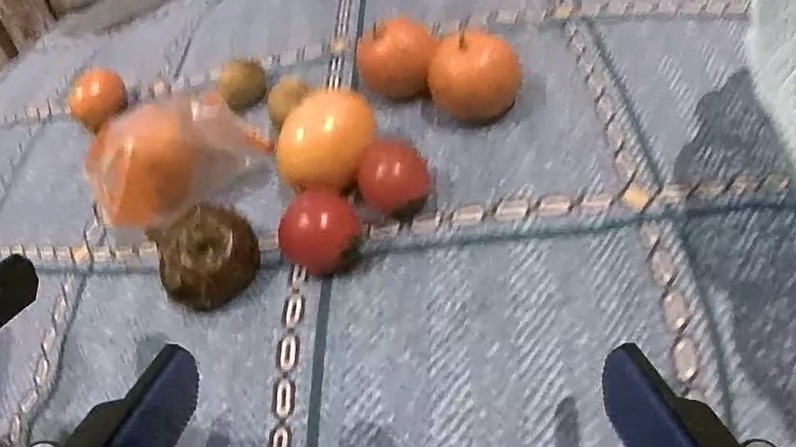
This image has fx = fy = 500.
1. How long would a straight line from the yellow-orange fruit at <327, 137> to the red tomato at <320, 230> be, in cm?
3.9 cm.
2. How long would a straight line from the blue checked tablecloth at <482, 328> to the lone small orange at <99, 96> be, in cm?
27.9 cm.
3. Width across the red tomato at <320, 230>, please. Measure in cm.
3.0 cm.
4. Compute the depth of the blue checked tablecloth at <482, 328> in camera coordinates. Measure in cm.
15.4 cm.
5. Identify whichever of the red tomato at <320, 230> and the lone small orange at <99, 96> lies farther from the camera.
The lone small orange.
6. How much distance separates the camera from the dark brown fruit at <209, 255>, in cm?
17.7 cm.
